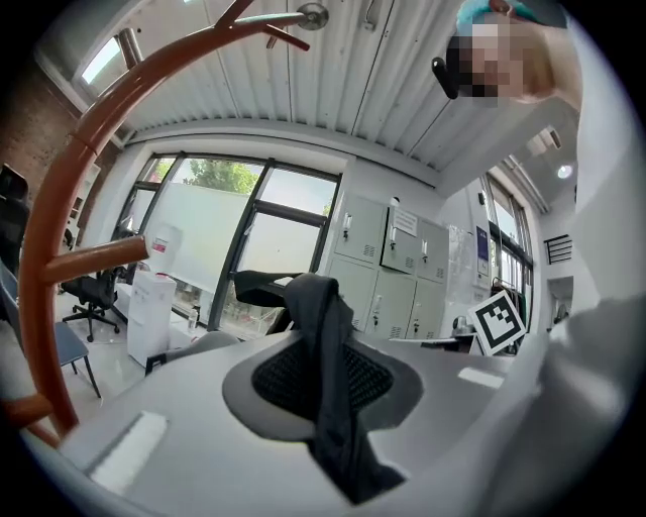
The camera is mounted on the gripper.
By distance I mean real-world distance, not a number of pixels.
What's the length of the vector from the spot at (281, 244) to the spot at (274, 208)?
0.44 metres.

Is the spot at (305, 216) less than 0.72 metres away from where the picture was taken?
No.

Would you say the spot at (414, 175) sits under 0.9 metres away from the camera?
No.

How far is the spot at (274, 209) to the spot at (305, 216)?
0.37 metres.

the depth at the spot at (281, 244)?
1.64 metres.

Compute the depth of the spot at (274, 209) in camera coordinates.
1.67 metres.

